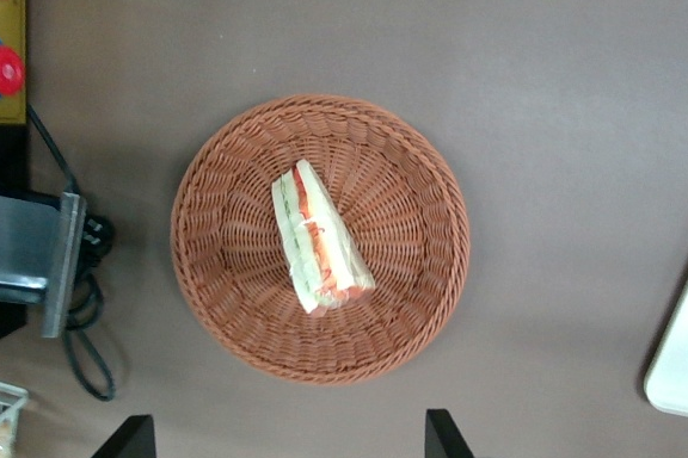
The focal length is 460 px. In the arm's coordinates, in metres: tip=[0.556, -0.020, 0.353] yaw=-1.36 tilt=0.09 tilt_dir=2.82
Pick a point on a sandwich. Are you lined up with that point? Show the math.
Sandwich: at (317, 241)
Going straight down, the gripper lands at: (353, 242)
Offset right in the picture ≈ -0.029 m
Offset up in the picture ≈ 0.010 m
Picture right, in the arm's axes = (cos(yaw), sin(yaw)) = (cos(-1.36), sin(-1.36)) = (0.209, -0.978)
Picture up, in the arm's axes = (-sin(yaw), cos(yaw)) = (0.978, 0.209)
Move = offset right × picture right + offset up × picture up = -0.029 × (0.209, -0.978) + 0.010 × (0.978, 0.209) = (0.004, 0.030) m
Goal = tip + move = (0.556, -0.020) + (0.004, 0.030) = (0.560, 0.010) m
Length of the move = √(0.004² + 0.030²) = 0.030 m
Lined up (within 0.02 m)? 0.030 ≥ 0.02, so no
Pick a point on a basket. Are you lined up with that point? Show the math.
Basket: at (410, 304)
Going straight down, the gripper lands at: (353, 242)
Offset right in the picture ≈ 0.059 m
Offset up in the picture ≈ -0.076 m
Picture right, in the arm's axes = (cos(yaw), sin(yaw)) = (cos(-1.36), sin(-1.36)) = (0.209, -0.978)
Picture up, in the arm's axes = (-sin(yaw), cos(yaw)) = (0.978, 0.209)
Move = offset right × picture right + offset up × picture up = 0.059 × (0.209, -0.978) + (-0.076) × (0.978, 0.209) = (-0.062, -0.074) m
Goal = tip + move = (0.556, -0.020) + (-0.062, -0.074) = (0.494, -0.094) m
Length of the move = √((-0.062)² + (-0.074)²) = 0.097 m
Lined up (within 0.02 m)? 0.097 ≥ 0.02, so no
